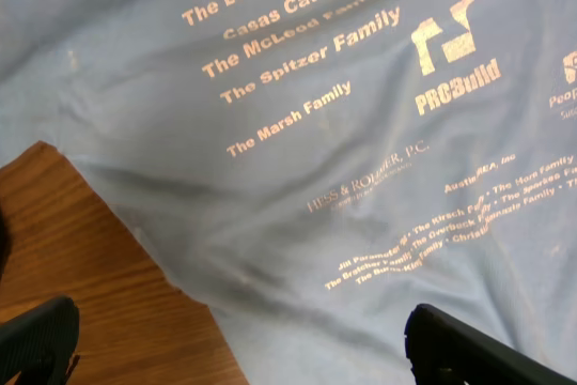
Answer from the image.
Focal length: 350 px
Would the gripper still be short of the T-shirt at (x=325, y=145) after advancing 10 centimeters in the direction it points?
Yes.

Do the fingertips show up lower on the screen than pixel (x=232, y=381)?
No.

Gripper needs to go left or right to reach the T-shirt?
Right.

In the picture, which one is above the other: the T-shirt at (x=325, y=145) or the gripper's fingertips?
The T-shirt at (x=325, y=145).

